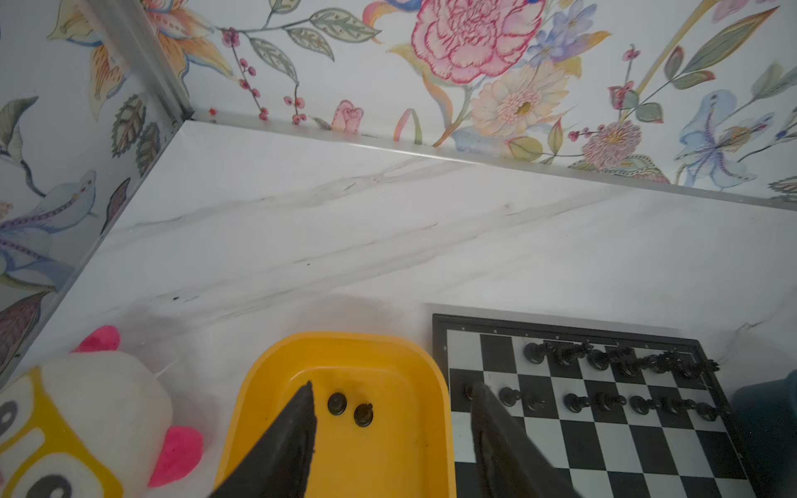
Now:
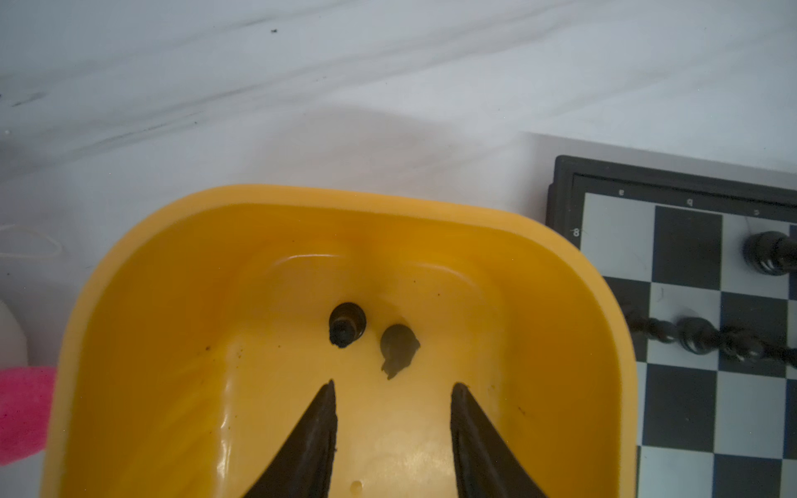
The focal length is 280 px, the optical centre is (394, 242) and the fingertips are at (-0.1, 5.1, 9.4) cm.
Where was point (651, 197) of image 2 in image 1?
[477, 330]
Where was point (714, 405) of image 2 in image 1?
[526, 436]
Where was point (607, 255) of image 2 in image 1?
[461, 358]
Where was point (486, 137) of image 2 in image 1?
[404, 306]
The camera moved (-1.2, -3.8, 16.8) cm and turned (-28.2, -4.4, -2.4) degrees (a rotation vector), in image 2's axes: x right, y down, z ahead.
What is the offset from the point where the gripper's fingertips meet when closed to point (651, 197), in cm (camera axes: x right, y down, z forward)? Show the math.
In image 1: (477, 330)
Lens distortion: small
Corrected for the turn = (477, 330) rotated by (28.2, 4.4, 2.4) degrees = (497, 193)
Shift in x = 497 - 651 = -154 px
Pixels from centre = 497 - 394 = 103 px
Depth = (focal length × move right - pixels from centre × move ahead) / shift = (280 × (-1.2) - 103 × 16.8) / (-154) = (-336 - 1730.4) / (-154) = -2066.4 / (-154) = 13.4 cm
Right of the camera ≈ 12.3 cm
Down from the camera ≈ -2.0 cm
From the fingertips = (right, down, depth) - fingertips = (12.3, -2.0, 13.4) - (-0.1, 5.1, 9.4) = (12.4, -7.1, 4.0) cm
Would the fingertips close on that exact spot? no
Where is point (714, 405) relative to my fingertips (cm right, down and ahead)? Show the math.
In image 1: (526, 436)
Lens distortion: small
Corrected for the turn = (526, 436) rotated by (28.2, 4.4, 2.4) degrees = (522, 282)
Shift in x = 522 - 714 = -192 px
Pixels from centre = 522 - 394 = 128 px
Depth = (focal length × move right - pixels from centre × move ahead) / shift = (280 × (-1.2) - 128 × 16.8) / (-192) = (-336 - 2150.4) / (-192) = -2486.4 / (-192) = 13.0 cm
Right of the camera ≈ 14.9 cm
Down from the camera ≈ 7.1 cm
From the fingertips = (right, down, depth) - fingertips = (14.9, 7.1, 13.0) - (-0.1, 5.1, 9.4) = (15.0, 2.0, 3.6) cm
Would the fingertips close on that exact spot? no
